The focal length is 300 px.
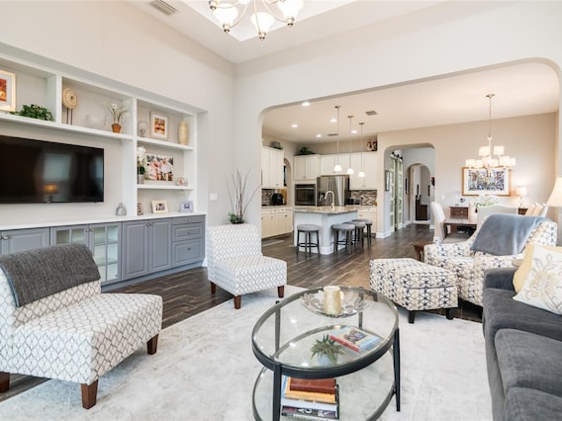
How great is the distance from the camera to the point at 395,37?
378cm

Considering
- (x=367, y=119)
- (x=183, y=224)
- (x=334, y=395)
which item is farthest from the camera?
(x=367, y=119)

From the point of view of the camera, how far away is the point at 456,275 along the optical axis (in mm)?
3123

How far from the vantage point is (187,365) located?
2.08 metres

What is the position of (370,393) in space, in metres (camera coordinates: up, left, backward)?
(-1.06, -0.52, -1.75)

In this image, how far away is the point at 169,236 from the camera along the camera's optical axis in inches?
173

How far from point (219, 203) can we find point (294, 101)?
2059 mm

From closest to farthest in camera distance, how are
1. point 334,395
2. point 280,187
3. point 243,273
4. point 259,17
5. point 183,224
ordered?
point 334,395 → point 259,17 → point 243,273 → point 183,224 → point 280,187

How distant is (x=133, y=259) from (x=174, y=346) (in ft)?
6.49

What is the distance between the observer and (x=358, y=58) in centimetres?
404

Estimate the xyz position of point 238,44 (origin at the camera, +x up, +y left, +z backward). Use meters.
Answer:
(2.50, 0.64, -4.55)

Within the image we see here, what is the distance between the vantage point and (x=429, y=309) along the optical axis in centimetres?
295

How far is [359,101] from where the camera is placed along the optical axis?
587 centimetres

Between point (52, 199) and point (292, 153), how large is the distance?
7.64m

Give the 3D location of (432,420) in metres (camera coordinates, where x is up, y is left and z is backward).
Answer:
(-1.09, -0.79, -1.58)

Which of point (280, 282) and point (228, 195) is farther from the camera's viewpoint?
point (228, 195)

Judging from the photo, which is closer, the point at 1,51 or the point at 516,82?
the point at 1,51

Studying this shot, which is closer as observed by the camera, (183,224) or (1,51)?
(1,51)

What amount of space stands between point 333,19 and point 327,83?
77cm

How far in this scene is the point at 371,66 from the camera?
13.0ft

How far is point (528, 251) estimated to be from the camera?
199 cm

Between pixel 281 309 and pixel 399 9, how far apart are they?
12.1ft

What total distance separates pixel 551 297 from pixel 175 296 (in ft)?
10.9
